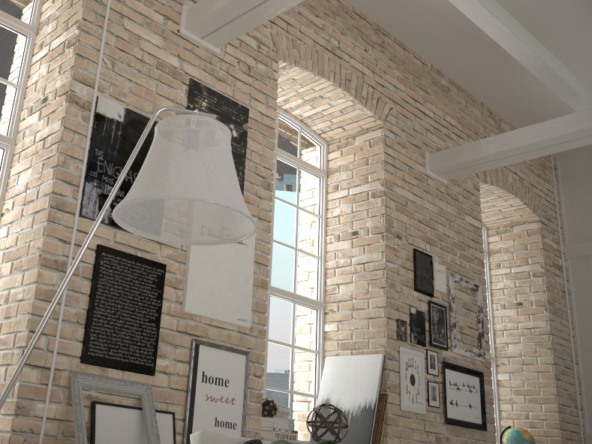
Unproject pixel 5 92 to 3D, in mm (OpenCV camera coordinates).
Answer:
(-1933, -872, 4220)

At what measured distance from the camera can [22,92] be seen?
168 inches

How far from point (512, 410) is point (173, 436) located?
548cm

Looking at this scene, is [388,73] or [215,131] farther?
[388,73]

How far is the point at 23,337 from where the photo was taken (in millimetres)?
3345

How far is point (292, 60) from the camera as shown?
18.2 feet

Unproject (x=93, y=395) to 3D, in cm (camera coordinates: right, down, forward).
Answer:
(-110, 95, 357)

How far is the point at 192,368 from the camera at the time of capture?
4.12 m

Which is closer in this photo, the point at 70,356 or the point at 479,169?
the point at 70,356

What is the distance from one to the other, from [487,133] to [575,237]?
2.03 meters

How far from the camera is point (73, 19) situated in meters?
4.06

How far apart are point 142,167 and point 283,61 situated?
3.65m

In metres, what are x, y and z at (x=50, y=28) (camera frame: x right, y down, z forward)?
(-1.64, -1.31, 4.28)

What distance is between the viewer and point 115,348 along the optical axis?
12.1 ft

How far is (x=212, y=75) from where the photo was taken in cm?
479

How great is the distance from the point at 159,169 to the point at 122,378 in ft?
7.07

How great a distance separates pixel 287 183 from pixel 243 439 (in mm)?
3845

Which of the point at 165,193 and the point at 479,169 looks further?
the point at 479,169

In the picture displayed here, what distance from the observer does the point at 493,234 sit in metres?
9.02

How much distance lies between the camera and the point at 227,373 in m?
4.35

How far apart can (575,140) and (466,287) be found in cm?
169

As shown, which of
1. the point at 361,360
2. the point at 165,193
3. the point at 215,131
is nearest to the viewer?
the point at 165,193

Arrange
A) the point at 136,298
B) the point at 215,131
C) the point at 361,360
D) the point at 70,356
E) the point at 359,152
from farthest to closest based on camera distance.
the point at 359,152, the point at 361,360, the point at 136,298, the point at 70,356, the point at 215,131
